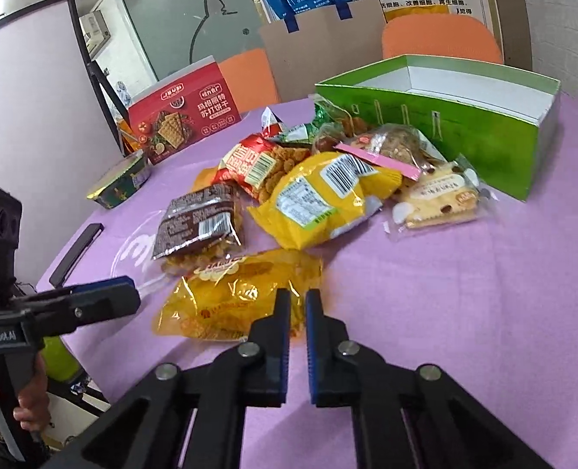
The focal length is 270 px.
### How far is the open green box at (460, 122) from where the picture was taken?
About 16.7 cm.

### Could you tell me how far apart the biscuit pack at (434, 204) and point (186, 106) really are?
About 51.1 cm.

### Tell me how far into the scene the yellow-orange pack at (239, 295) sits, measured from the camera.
About 14.3 cm.

